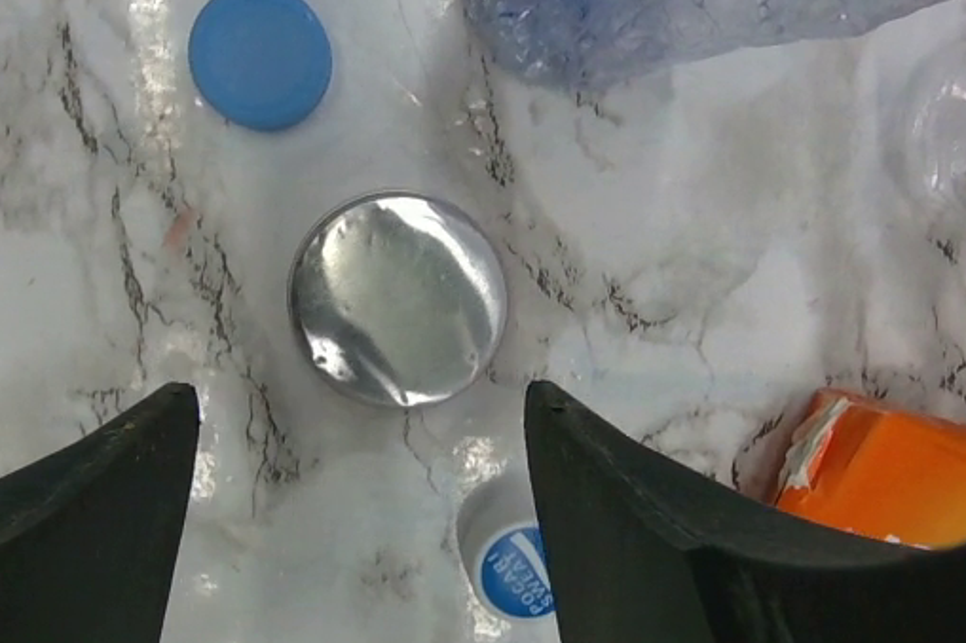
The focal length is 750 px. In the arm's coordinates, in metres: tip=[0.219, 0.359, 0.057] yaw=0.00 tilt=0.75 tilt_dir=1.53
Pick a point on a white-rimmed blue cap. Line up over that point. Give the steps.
White-rimmed blue cap: pixel (507, 562)
Spot straight below the gripper: (357, 362)
Gap right in the picture: about 0.036 m
Gap up in the picture: about -0.048 m
Picture right, in the arm's axes = (cos(yaw), sin(yaw)) = (cos(0.00), sin(0.00)) = (1.000, 0.000)
Picture up, in the arm's axes = (-sin(yaw), cos(yaw)) = (0.000, 1.000)
Move = gap right * picture right + gap up * picture up = 0.036 * (1.000, 0.000) + (-0.048) * (0.000, 1.000) = (0.036, -0.048) m
New position = tip + move = (0.219, 0.359) + (0.036, -0.048) = (0.255, 0.311) m
Length of the move = sqrt(0.036^2 + (-0.048)^2) = 0.060 m
Lined up before the move (within 0.02 m)? 0.060 >= 0.02, so no
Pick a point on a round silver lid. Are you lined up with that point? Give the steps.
Round silver lid: pixel (397, 300)
Spot straight below the gripper: (357, 362)
Gap right in the picture: about 0.010 m
Gap up in the picture: about 0.016 m
Picture right, in the arm's axes = (cos(yaw), sin(yaw)) = (cos(0.00), sin(0.00)) = (1.000, 0.000)
Picture up, in the arm's axes = (-sin(yaw), cos(yaw)) = (0.000, 1.000)
Move = gap right * picture right + gap up * picture up = 0.010 * (1.000, 0.000) + 0.016 * (0.000, 1.000) = (0.010, 0.016) m
New position = tip + move = (0.219, 0.359) + (0.010, 0.016) = (0.229, 0.375) m
Length of the move = sqrt(0.010^2 + 0.016^2) = 0.019 m
Lined up (within 0.02 m)? 0.019 < 0.02, so yes
